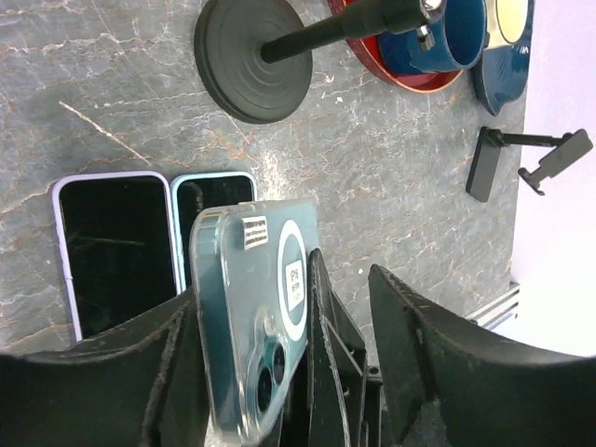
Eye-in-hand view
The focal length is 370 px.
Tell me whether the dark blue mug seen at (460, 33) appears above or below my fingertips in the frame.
above
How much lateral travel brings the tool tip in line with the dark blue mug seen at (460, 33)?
right: 17.7 cm
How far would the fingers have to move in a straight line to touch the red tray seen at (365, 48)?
30.2 cm
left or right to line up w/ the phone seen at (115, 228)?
left
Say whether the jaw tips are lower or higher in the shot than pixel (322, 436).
higher
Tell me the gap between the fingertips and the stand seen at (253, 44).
22.7 cm
